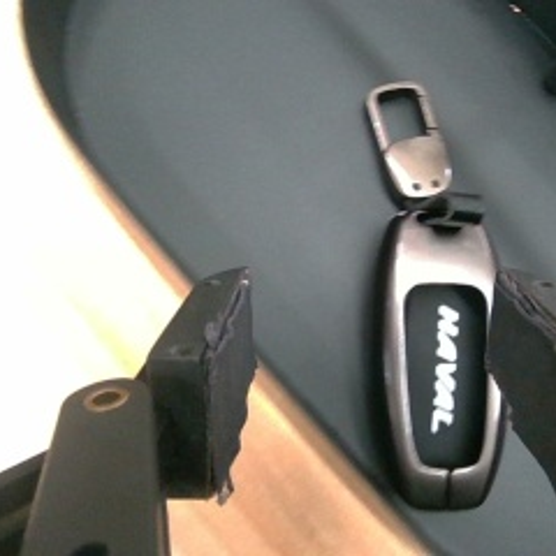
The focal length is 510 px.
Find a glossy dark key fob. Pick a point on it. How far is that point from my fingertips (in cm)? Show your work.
Where the fingertips would meet: at (368, 307), depth ≈ 11.2 cm
Glossy dark key fob: at (445, 411), depth ≈ 14.7 cm
Forward = object depth - fingertip depth = 14.7 - 11.2 = 3.5 cm
Right of the fingertips ≈ 2.6 cm
Down from the fingertips ≈ 3.3 cm
Distance = sqrt(forward^2 + right^2 + down^2) = sqrt(3.5^2 + 2.6^2 + 3.3^2) = 5.5 cm
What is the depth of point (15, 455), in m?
0.151
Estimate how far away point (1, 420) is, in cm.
15.2
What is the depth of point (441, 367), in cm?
14.9
